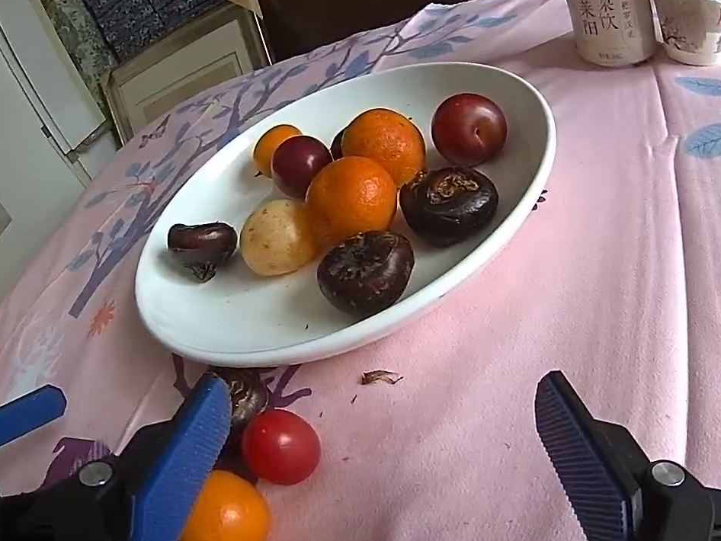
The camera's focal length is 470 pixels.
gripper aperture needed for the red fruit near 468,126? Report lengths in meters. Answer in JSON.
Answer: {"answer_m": 0.040}
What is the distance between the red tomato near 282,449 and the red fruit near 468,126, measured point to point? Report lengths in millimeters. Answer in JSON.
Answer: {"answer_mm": 178}
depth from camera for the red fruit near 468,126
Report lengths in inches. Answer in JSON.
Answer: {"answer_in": 9.3}
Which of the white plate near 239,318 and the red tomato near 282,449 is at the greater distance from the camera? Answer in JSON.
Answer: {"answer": "white plate"}
